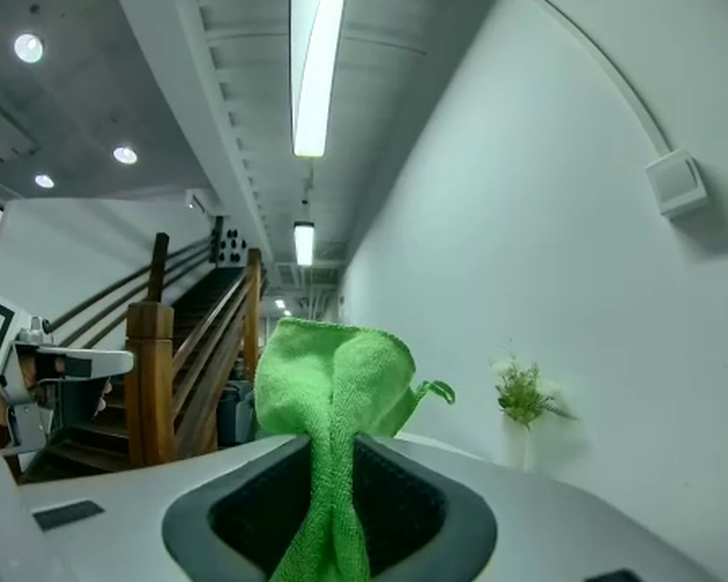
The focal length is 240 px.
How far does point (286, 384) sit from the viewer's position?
0.109 meters

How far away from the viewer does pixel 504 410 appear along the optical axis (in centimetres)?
50.6

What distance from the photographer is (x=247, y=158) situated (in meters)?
1.747

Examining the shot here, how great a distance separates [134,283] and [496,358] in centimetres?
351.8

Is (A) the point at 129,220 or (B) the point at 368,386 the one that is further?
(A) the point at 129,220

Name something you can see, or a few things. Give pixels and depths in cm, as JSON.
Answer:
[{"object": "cloth", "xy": [329, 459], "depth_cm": 8.9}]

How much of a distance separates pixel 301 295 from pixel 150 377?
3729 mm

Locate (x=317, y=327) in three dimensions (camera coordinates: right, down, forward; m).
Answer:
(-0.026, 0.020, 0.135)

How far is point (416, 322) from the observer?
1259mm

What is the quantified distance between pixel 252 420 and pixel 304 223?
83.37 inches

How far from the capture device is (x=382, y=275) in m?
1.856

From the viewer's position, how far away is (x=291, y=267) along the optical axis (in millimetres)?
3789

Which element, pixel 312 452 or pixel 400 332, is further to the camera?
pixel 400 332

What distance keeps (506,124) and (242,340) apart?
298.4 cm

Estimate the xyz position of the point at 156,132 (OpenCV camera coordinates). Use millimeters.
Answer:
(-1987, -1656, 1752)

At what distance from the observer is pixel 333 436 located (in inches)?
3.72

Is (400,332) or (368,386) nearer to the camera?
(368,386)

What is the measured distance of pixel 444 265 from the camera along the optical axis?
101.8 cm
